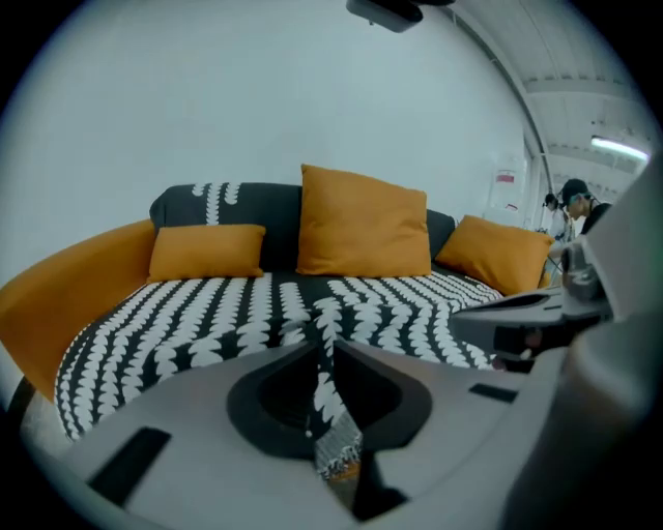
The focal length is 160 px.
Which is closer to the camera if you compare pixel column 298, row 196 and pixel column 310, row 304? Pixel column 310, row 304.
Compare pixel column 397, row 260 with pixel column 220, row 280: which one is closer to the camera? Pixel column 220, row 280.
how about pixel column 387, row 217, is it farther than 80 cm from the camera No.
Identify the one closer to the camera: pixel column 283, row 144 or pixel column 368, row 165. Pixel column 283, row 144.
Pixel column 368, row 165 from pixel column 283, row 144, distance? 36.5 cm.
